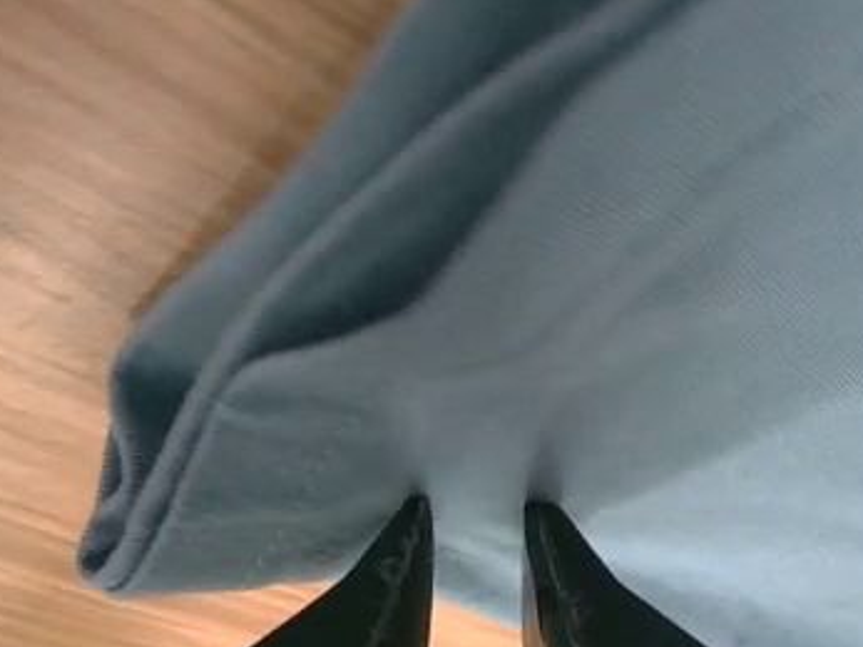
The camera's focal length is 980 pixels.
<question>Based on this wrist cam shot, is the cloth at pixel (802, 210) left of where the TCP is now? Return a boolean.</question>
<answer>False</answer>
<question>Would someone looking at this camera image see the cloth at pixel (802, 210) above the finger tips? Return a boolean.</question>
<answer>True</answer>
